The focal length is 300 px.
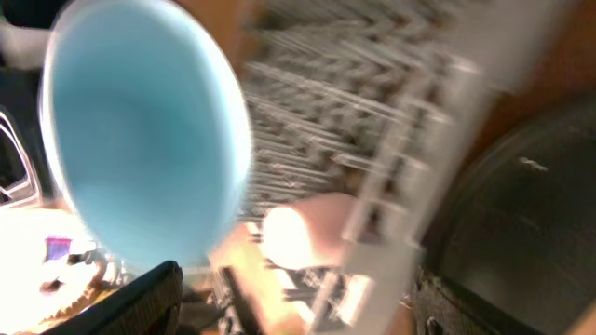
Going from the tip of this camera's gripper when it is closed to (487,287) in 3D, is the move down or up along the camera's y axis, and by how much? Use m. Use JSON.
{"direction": "down", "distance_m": 0.067}

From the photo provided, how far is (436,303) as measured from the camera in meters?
0.08

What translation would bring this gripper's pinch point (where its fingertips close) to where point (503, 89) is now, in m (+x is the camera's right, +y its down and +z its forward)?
(0.150, -0.090, 0.121)

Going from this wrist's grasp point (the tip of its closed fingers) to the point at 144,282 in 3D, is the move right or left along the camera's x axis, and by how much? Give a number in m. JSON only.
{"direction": "left", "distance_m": 0.038}

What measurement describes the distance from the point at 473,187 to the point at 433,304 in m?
0.19

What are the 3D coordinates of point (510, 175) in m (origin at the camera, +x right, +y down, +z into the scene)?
(0.174, 0.007, 0.242)

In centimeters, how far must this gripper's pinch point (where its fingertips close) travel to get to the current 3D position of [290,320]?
43.6

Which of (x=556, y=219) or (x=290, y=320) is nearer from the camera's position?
(x=556, y=219)

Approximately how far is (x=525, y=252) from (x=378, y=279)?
0.12m

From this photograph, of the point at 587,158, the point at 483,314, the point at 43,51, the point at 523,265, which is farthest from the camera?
the point at 523,265

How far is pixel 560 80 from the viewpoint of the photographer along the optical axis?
218 mm

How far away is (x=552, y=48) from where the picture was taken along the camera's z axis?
8.33 inches

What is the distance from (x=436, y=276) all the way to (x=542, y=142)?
0.726 feet

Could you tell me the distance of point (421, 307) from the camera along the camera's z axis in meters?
0.09

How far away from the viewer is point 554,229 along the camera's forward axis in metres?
0.22

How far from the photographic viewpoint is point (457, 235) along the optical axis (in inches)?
10.06

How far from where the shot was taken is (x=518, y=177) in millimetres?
241

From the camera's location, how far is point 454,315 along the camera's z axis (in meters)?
0.07

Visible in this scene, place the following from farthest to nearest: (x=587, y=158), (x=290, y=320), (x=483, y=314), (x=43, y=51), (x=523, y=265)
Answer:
(x=290, y=320) → (x=523, y=265) → (x=587, y=158) → (x=43, y=51) → (x=483, y=314)

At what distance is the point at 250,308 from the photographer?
0.57m

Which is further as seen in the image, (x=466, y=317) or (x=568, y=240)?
(x=568, y=240)

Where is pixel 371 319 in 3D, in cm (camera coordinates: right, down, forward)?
(6.8, 13.7, 26.9)

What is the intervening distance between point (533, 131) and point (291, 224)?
0.22 meters

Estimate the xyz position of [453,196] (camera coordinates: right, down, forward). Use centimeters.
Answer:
(12.8, 2.4, 24.4)

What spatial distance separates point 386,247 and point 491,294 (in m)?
0.10
